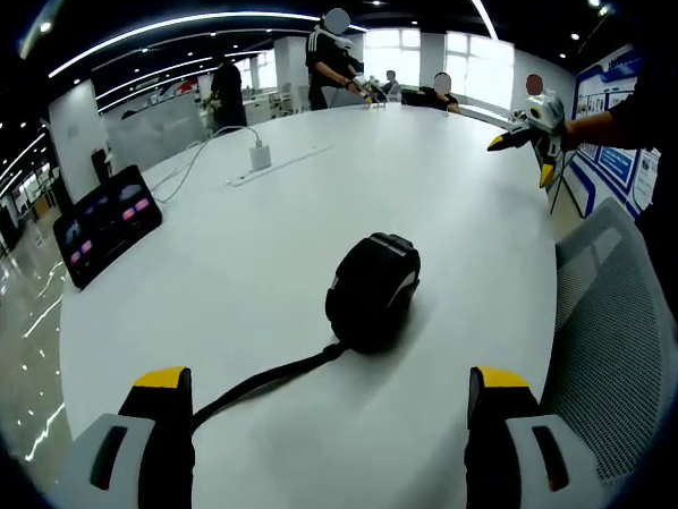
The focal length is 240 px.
**Question:** How far apart are pixel (330, 166) and pixel (176, 213) in real space, point to point, in centimeters?
**Answer:** 35.2 centimeters

**Question:** depth from camera for pixel (452, 171)
(Unit: centimeters)
**Answer:** 51.9 centimeters

**Question:** Give me the range from the camera to pixel (422, 186). (Unit: centimeters)
**Answer:** 44.2 centimeters

**Question:** Where along the depth axis is pixel (430, 221), counting from the camera, in centimeters?
**Answer:** 35.1 centimeters

